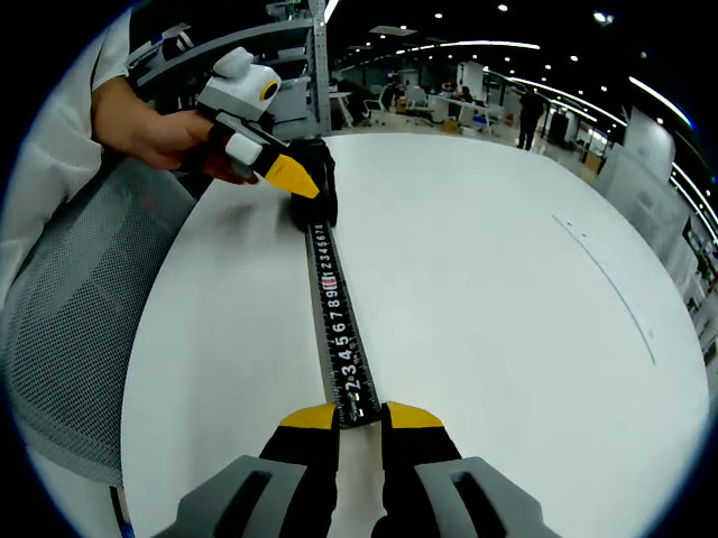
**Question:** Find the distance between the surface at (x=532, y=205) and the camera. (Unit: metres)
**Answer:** It's 0.293m away.

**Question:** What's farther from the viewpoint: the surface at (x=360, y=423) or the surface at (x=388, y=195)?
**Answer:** It would be the surface at (x=388, y=195).

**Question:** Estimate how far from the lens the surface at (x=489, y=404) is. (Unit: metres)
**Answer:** Depth: 0.125m.

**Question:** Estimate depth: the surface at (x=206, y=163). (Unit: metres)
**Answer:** Around 0.214m.

